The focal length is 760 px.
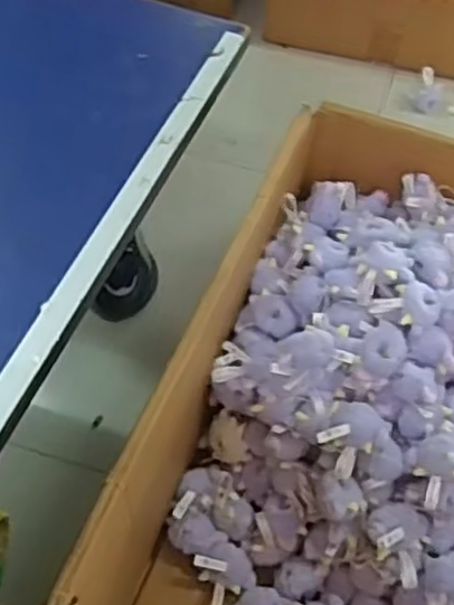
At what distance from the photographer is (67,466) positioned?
3.374 feet

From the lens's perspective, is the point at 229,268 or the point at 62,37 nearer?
the point at 62,37

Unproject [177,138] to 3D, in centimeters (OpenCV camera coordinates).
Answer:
(-3.8, -12.8, 59.3)

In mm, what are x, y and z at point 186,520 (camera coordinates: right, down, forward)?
(-48, 259, 916)

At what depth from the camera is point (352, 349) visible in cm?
87.0

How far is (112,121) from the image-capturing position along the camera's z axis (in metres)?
0.596

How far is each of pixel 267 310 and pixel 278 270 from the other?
0.068 metres

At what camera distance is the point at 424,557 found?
2.710 feet

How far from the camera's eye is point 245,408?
0.925m

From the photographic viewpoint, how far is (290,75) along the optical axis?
57.35 inches

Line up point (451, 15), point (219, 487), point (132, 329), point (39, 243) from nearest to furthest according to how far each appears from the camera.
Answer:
1. point (39, 243)
2. point (219, 487)
3. point (132, 329)
4. point (451, 15)

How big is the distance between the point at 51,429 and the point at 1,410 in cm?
59.0

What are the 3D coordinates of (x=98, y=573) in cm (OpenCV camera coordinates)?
(-11.5, 24.5, 70.4)

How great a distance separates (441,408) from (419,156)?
1.158 feet

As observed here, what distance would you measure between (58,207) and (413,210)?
0.589 m

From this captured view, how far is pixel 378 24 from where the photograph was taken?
4.601ft

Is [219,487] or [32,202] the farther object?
[219,487]

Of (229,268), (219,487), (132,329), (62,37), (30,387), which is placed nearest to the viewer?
(30,387)

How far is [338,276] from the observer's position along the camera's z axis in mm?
920

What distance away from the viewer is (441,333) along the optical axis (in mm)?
855

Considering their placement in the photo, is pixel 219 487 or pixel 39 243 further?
pixel 219 487

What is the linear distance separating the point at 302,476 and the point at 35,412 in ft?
1.206

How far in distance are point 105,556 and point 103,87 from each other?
0.417 metres
